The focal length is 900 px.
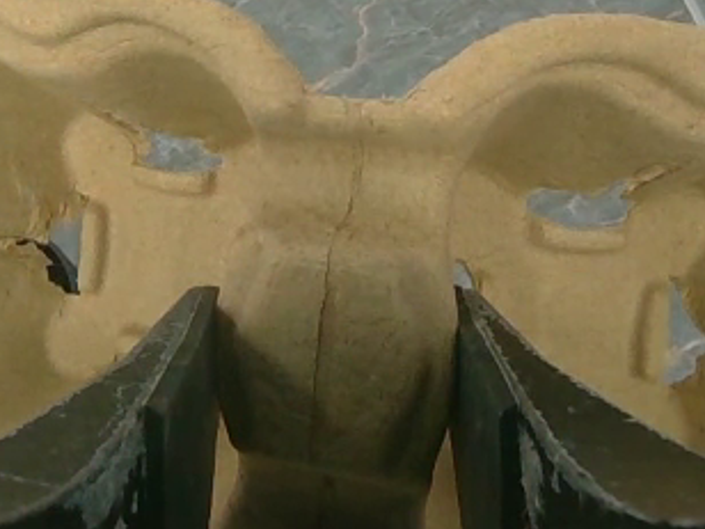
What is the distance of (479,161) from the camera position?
157 millimetres

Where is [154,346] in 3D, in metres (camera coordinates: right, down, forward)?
(-0.026, 0.010, 0.117)

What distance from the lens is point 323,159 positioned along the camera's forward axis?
0.430 ft

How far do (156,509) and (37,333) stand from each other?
11.1 cm

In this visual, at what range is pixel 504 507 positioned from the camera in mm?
90

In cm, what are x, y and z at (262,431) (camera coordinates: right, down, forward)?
(-1.3, 2.5, 13.7)

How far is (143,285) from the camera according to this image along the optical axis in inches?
7.14

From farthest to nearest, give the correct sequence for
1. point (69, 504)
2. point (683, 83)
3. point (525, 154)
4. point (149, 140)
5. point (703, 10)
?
point (703, 10), point (149, 140), point (525, 154), point (683, 83), point (69, 504)

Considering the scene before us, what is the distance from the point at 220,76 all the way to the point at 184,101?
0.021 meters

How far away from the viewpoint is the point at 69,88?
146 mm

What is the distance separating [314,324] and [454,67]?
0.043 metres

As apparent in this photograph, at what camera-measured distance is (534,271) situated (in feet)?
0.554

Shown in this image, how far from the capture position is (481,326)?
122mm

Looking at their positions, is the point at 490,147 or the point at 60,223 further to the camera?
the point at 60,223

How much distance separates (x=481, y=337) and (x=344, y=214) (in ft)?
0.092

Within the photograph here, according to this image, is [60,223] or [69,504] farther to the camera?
[60,223]

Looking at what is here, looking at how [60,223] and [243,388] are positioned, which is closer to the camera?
[243,388]

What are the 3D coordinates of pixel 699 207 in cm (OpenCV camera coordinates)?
(6.4, -1.1, 16.6)

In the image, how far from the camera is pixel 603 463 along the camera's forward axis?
80 mm

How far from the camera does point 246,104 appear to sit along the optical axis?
131 millimetres

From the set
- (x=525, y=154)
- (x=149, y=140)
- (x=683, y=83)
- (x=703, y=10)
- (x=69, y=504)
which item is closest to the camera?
(x=69, y=504)

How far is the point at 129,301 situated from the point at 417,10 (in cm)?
44.0
